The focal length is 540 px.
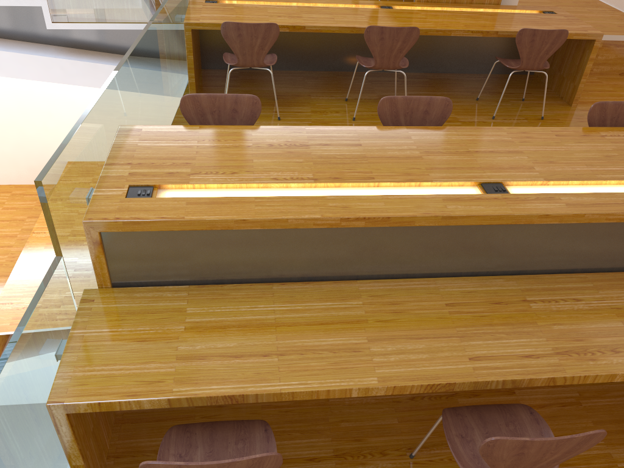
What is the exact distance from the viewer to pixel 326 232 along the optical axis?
2.04m

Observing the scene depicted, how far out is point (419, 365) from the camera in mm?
1856

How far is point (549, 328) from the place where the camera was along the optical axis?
203cm

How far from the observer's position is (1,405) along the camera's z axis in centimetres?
155

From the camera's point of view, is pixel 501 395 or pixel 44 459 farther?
pixel 501 395

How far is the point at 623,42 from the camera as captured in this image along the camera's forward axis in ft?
16.6

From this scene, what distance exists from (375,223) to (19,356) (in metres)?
1.26

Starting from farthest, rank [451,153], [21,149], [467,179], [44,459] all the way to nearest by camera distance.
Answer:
[21,149]
[451,153]
[467,179]
[44,459]

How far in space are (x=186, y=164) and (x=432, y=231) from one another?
103 centimetres

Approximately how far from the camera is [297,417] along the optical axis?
2355mm

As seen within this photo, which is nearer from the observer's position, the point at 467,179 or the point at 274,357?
the point at 274,357

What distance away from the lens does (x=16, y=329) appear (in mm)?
1670

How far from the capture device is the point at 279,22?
3915 millimetres

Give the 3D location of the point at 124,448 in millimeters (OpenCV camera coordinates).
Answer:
(-761, 872, 2194)

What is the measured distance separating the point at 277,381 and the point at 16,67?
13.1ft

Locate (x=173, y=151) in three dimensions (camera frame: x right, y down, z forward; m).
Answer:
(-0.59, -0.35, 2.31)

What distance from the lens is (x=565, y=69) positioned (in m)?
4.61

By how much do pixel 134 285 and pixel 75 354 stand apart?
1.21 feet

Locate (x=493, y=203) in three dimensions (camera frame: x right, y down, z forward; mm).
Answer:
(716, -119, 2126)

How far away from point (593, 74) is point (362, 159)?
3983mm

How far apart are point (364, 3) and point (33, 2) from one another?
2612 mm

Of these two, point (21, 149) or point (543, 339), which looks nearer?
point (543, 339)

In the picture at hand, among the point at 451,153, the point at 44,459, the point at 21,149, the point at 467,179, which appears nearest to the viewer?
the point at 44,459
